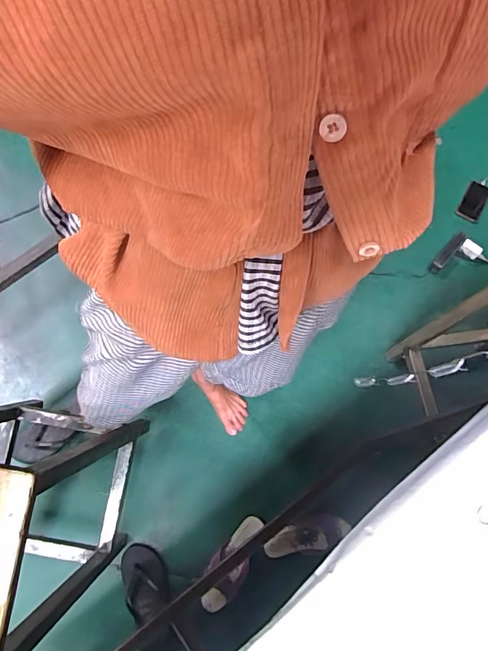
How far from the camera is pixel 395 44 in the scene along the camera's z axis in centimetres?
16.6

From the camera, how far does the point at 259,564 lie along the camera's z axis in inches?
42.38

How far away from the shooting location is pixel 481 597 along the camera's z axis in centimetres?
37.1

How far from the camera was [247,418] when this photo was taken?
1.180 m

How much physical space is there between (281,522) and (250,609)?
0.210 metres

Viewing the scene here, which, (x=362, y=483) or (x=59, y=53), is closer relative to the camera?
(x=59, y=53)

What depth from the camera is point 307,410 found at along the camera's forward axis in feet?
3.943

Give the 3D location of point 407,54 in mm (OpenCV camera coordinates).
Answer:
(65, -108, 170)

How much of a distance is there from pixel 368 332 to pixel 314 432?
1.148 feet

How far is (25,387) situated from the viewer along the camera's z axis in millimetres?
1149

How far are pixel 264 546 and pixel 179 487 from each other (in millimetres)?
255

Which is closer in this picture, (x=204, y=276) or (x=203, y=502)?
(x=204, y=276)

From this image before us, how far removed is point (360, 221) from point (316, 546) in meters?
1.050

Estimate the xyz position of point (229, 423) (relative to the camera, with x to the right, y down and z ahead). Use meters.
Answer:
(-0.038, 0.265, 1.155)

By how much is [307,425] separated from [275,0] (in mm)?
1119

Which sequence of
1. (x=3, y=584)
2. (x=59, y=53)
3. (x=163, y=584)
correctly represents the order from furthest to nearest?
(x=163, y=584) → (x=3, y=584) → (x=59, y=53)

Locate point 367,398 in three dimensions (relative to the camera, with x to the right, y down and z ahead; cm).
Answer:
(33.8, 20.1, 117.8)

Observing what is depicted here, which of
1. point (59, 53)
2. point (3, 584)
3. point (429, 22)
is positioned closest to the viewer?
point (59, 53)

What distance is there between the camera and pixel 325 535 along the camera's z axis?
3.486 feet

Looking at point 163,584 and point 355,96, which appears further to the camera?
point 163,584

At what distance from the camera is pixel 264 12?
0.141m

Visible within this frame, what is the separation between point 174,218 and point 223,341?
0.167m

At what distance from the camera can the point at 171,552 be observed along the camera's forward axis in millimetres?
1053
